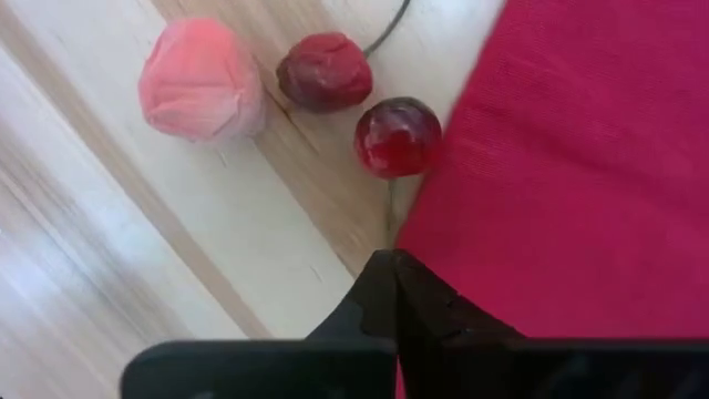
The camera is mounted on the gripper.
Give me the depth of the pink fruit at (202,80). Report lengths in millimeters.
Estimated at 79 millimeters.
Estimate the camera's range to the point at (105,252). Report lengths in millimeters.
114 millimeters.
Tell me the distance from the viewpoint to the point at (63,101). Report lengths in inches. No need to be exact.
It's about 4 inches away.
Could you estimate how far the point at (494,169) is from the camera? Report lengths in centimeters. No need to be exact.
It's roughly 10 centimeters from the lens.
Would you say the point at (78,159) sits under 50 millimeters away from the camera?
No
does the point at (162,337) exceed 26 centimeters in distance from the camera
No
